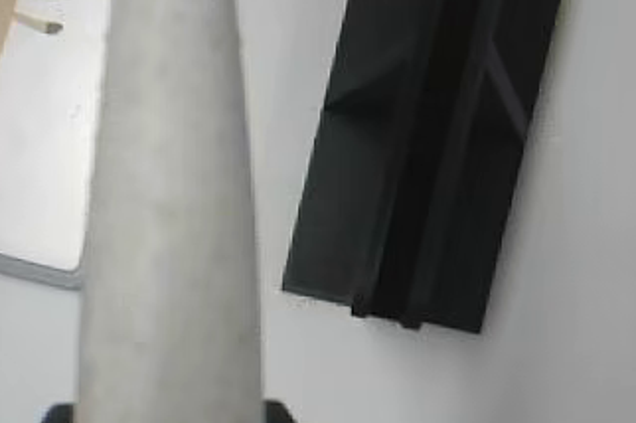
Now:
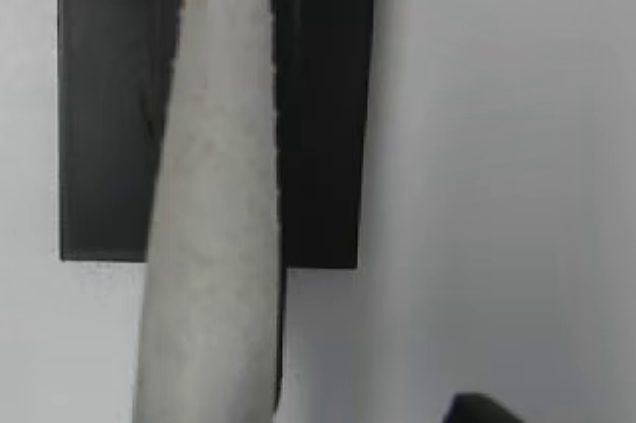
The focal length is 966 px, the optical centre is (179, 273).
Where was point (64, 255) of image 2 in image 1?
[284, 288]
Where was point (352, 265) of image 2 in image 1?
[476, 331]
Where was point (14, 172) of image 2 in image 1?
[264, 230]
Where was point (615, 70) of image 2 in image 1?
out of view
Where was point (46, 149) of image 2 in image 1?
[288, 218]
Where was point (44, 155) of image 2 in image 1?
[286, 222]
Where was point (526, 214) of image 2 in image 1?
[607, 323]
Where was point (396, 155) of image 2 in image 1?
[520, 265]
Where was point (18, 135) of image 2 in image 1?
[272, 206]
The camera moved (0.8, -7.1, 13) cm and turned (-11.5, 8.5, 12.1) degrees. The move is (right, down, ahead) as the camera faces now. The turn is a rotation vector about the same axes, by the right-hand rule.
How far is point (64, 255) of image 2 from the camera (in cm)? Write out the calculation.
Same point in image 1: (284, 288)
Lens distortion: small
Without the rotation = (284, 288) rotated by (11.5, -8.5, -12.1) degrees = (122, 86)
Disparity in y = 86 - 255 = -169 px
Pixels from centre = 86 - 273 = -187 px
Depth = (focal length · move down - pixels from centre · move ahead) / disparity = (966 · (-7.1) - (-187) · 13) / (-169) = (-6858.6 - (-2431)) / (-169) = -4427.6 / (-169) = 26.2 cm
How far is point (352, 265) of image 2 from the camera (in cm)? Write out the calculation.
Same point in image 1: (476, 331)
Lens distortion: small
Without the rotation = (476, 331) rotated by (11.5, -8.5, -12.1) degrees = (314, 91)
Disparity in y = 91 - 265 = -174 px
Pixels from centre = 91 - 273 = -182 px
Depth = (focal length · move down - pixels from centre · move ahead) / disparity = (966 · (-7.1) - (-182) · 13) / (-174) = (-6858.6 - (-2366)) / (-174) = -4492.6 / (-174) = 25.8 cm
